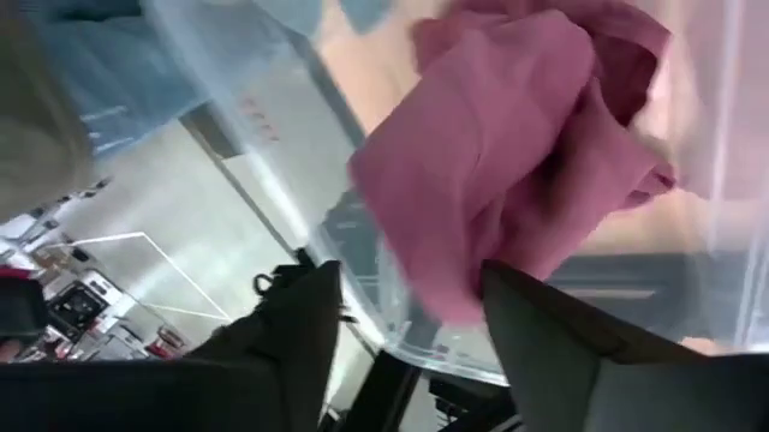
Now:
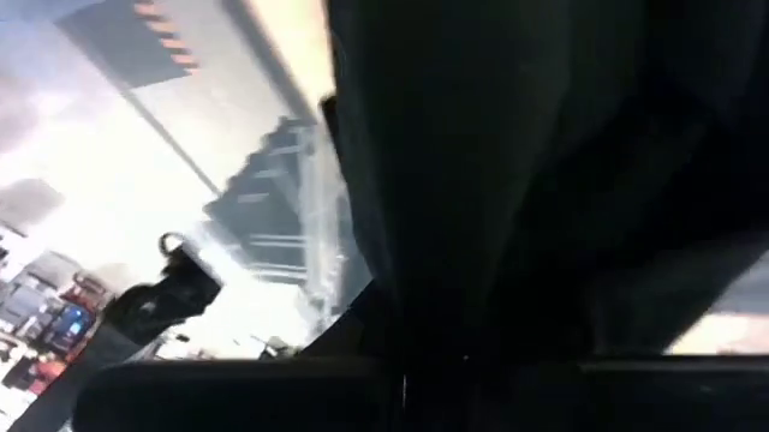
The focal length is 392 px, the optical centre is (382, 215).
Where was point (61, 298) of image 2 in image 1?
[146, 350]
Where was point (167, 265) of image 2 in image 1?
[255, 301]
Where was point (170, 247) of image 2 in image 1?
[262, 287]
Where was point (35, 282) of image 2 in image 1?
[125, 334]
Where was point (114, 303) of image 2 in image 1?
[215, 329]
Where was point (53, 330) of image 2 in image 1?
hidden
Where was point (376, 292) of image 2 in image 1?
on the gripper
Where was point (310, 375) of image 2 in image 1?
on the gripper
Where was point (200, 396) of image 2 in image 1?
on the gripper
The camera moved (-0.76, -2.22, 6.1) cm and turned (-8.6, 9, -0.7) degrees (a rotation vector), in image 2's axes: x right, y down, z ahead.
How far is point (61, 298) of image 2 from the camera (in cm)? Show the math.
Match in image 1: (146, 350)
Lens distortion: small
Without the rotation = (146, 350) rotated by (8.6, -9, 0.7) degrees = (64, 295)
Parallax in x = 64 - 61 = 3 px, too small to triangulate
Depth by eye ≈ 477.8 cm
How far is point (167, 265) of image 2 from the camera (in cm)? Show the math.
Match in image 1: (255, 301)
Lens distortion: small
Without the rotation = (255, 301) rotated by (8.6, -9, 0.7) degrees = (186, 242)
Parallax in y = 242 - 265 = -23 px
Pixels from centre = 242 - 215 = 27 px
Depth = (focal length · move down - pixels from centre · move ahead) / parallax = (392 · (-2.22) - 27 · 6.1) / (-23) = (-870.24 - 164.7) / (-23) = -1034.94 / (-23) = 45.0 cm
